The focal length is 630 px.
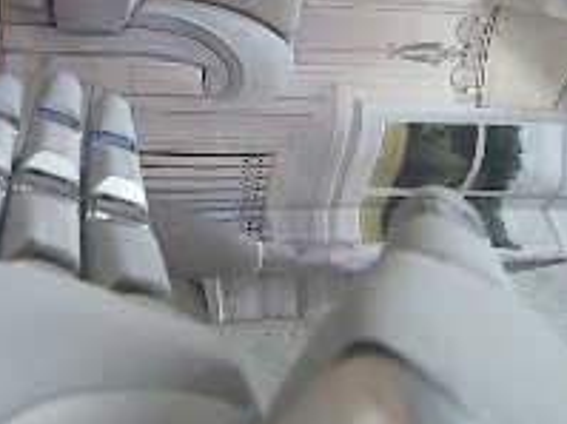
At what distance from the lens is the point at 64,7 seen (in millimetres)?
573

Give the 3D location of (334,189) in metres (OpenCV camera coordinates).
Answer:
(0.052, -0.027, 0.747)

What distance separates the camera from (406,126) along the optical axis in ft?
2.441

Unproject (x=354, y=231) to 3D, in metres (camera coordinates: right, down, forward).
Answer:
(0.076, 0.018, 0.781)

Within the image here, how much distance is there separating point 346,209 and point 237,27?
23.9 cm

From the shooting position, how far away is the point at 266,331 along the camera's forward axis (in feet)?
2.558

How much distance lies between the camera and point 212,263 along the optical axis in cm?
68.3

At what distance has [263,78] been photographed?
26.21 inches

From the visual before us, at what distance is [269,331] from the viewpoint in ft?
2.561

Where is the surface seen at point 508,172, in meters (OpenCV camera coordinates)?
(0.258, -0.050, 0.824)

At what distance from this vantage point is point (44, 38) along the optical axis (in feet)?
1.880

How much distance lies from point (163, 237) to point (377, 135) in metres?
0.261

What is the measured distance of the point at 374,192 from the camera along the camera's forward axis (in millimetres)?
770

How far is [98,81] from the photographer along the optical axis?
60.0cm
